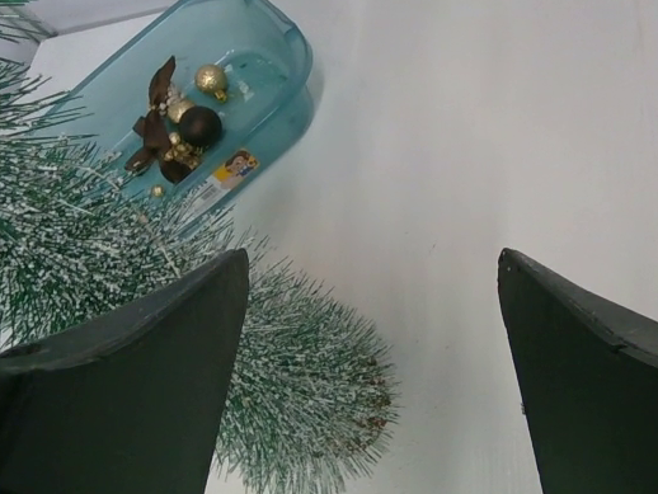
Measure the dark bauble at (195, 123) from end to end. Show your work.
Physical size ≈ 4.7 cm
Endpoints: (181, 117), (220, 136)
Size in the image = √((220 − 181)² + (136 − 117)²) = 43 px
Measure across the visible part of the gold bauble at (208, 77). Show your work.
Physical size ≈ 4.0 cm
Endpoints: (196, 71), (227, 87)
Size in the image = √((227 − 196)² + (87 − 71)²) = 35 px
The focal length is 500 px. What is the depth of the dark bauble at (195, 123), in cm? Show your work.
Distance = focal length × physical size ÷ size in the image = 500 × 4.7 ÷ 43 = 54.7 cm
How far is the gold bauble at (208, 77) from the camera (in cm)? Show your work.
Distance = focal length × physical size ÷ size in the image = 500 × 4.0 ÷ 35 = 57.1 cm
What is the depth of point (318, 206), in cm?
50.1
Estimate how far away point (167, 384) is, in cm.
9.2
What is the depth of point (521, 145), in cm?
45.3
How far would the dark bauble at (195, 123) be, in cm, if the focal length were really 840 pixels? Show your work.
Distance = focal length × physical size ÷ size in the image = 840 × 4.7 ÷ 43 = 91.8 cm
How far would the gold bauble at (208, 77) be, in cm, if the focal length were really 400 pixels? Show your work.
Distance = focal length × physical size ÷ size in the image = 400 × 4.0 ÷ 35 = 45.7 cm
